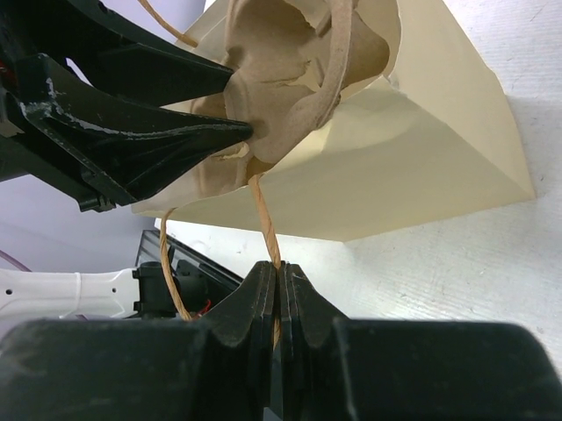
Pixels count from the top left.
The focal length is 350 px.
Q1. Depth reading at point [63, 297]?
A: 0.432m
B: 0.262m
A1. A: 0.432m

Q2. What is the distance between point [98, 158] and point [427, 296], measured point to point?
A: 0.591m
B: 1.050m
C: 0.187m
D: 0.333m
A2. D: 0.333m

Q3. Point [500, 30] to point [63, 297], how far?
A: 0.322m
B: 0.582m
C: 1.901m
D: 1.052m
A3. B: 0.582m

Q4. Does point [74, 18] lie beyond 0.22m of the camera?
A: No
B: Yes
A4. A: No

